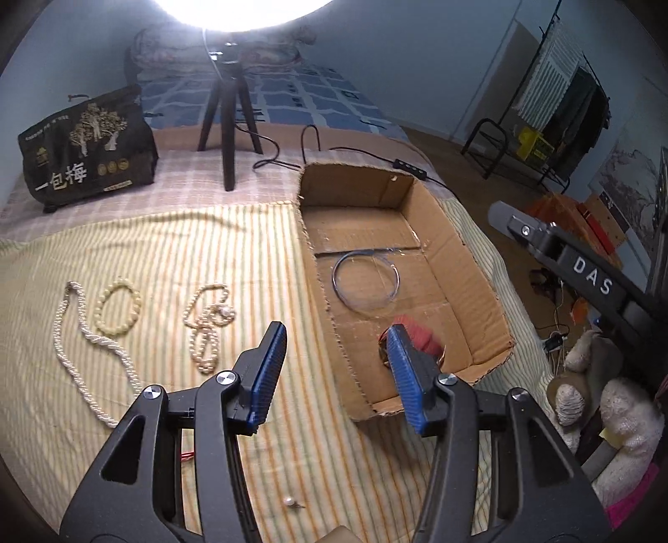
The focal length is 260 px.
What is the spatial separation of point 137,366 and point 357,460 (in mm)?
198

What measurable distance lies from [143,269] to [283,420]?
0.198 m

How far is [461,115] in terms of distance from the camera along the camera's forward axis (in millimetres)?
1632

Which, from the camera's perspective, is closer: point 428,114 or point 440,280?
point 440,280

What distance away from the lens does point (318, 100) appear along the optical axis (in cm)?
68.0

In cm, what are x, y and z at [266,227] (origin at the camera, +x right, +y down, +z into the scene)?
(-7.7, -4.2, 28.5)

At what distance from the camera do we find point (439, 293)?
287mm

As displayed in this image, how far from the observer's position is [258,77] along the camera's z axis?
2.440 feet

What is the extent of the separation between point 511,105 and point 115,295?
2.060m

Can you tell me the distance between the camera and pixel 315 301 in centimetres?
23.0

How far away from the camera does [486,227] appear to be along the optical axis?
1.098 meters

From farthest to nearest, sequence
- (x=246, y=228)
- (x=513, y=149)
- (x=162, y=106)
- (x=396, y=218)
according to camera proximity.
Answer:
(x=513, y=149)
(x=162, y=106)
(x=396, y=218)
(x=246, y=228)

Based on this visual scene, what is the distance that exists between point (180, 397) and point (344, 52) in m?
1.699

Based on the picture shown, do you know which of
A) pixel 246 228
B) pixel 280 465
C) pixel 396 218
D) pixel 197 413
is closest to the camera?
pixel 197 413

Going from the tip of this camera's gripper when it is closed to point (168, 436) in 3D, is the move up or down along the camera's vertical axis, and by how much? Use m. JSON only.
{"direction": "down", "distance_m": 0.017}

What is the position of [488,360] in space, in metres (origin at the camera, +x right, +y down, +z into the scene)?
(0.156, 0.098, 0.215)

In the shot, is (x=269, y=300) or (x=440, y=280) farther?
(x=440, y=280)

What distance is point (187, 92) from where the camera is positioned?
1.790 feet

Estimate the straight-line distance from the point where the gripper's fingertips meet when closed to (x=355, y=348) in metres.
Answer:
0.100

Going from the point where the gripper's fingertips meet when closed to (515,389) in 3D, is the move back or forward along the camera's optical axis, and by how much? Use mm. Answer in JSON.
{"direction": "back", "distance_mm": 66}

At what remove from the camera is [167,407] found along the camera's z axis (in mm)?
60

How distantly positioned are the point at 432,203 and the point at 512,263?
3.177 ft

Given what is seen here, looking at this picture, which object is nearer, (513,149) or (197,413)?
(197,413)

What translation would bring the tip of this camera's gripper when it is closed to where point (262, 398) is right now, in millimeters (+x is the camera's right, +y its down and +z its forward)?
(-24, 10, -55)

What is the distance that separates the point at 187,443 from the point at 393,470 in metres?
0.168

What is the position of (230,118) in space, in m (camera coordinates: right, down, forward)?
(-0.133, -0.186, 0.273)

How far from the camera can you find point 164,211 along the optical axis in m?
0.260
